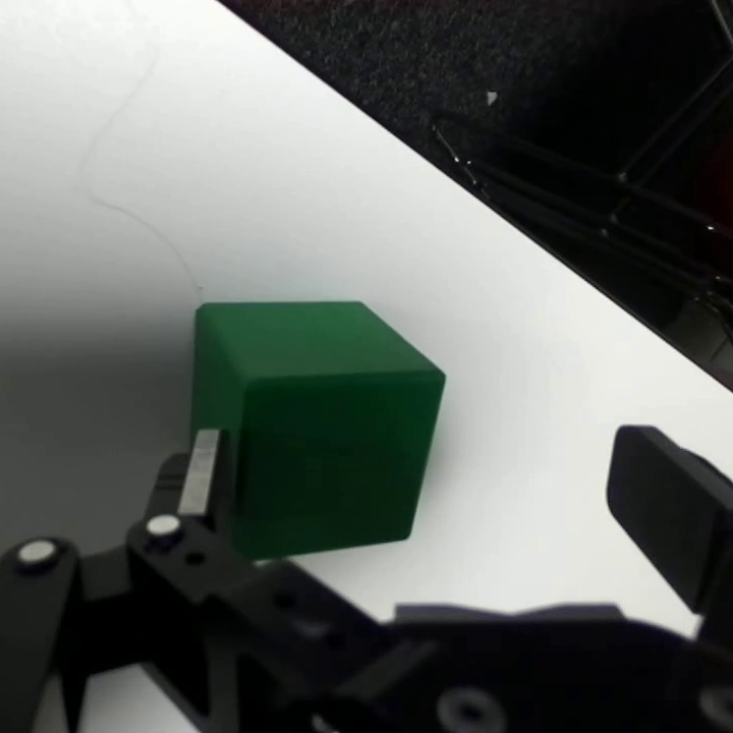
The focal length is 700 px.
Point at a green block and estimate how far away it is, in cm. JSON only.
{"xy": [340, 459], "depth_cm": 16.7}
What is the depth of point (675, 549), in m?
0.14
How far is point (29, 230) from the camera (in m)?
0.17
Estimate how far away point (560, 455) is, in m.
0.27
